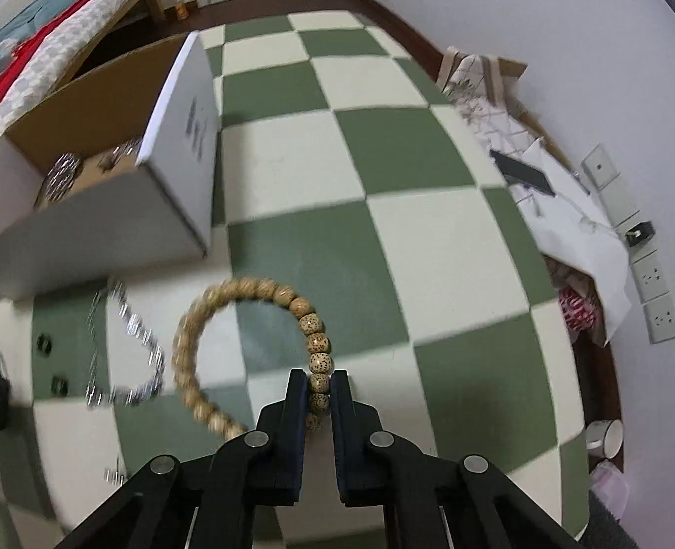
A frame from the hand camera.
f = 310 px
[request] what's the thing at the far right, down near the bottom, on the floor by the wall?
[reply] it looks like a white mug lying on its side.
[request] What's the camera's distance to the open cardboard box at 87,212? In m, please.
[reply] Around 0.087 meters.
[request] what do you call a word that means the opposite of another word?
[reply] an antonym
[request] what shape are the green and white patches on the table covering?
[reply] squares, like a checkerboard
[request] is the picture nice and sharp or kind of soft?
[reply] kind of soft and a bit blurry
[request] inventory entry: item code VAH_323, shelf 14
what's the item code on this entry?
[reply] the item code is VAH_323.
